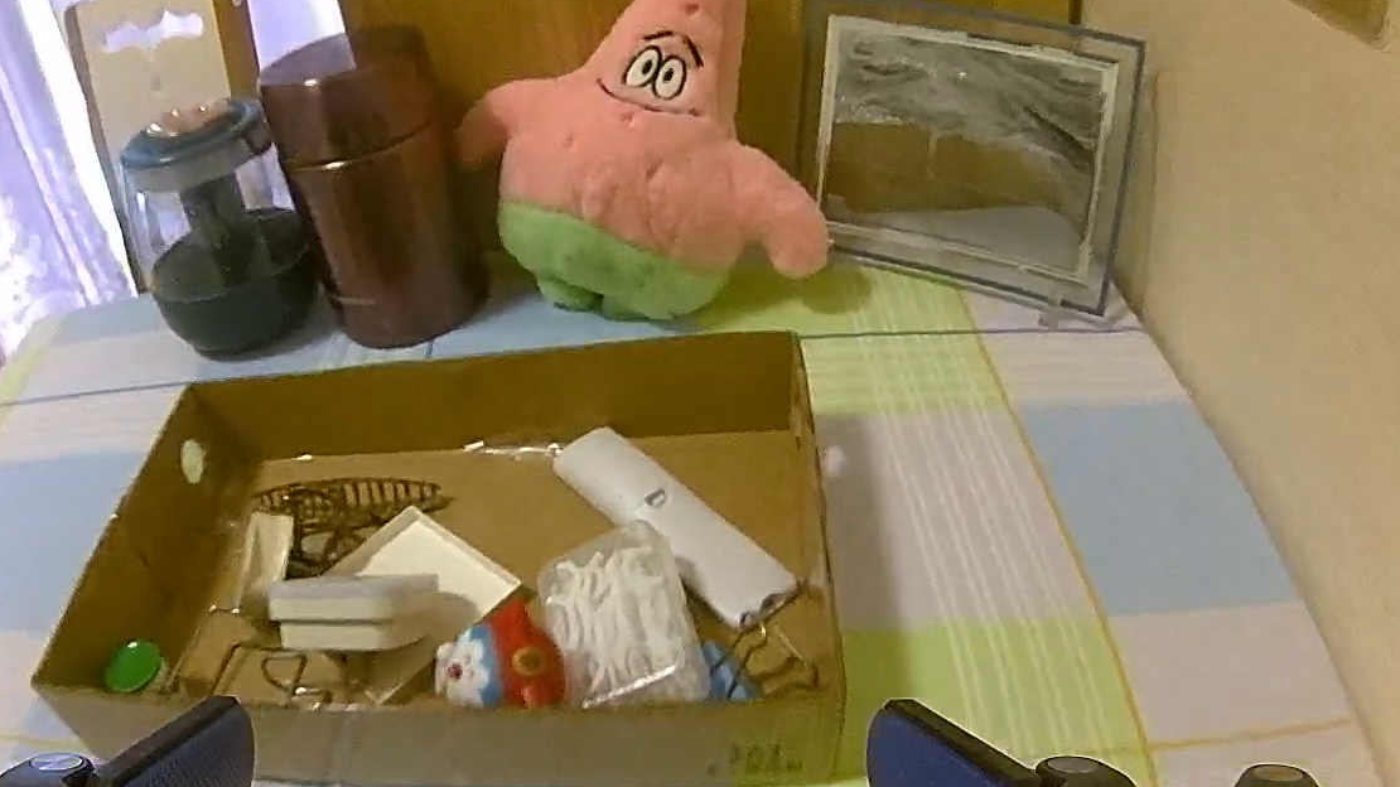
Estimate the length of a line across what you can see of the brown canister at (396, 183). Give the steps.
Physical size ≈ 9.8 cm
Endpoints: (299, 209), (451, 169)
Size in the image = √((451 - 299)² + (209 - 169)²) = 157 px
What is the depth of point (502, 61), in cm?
58.7
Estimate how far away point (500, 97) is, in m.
0.572
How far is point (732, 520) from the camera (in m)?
0.455
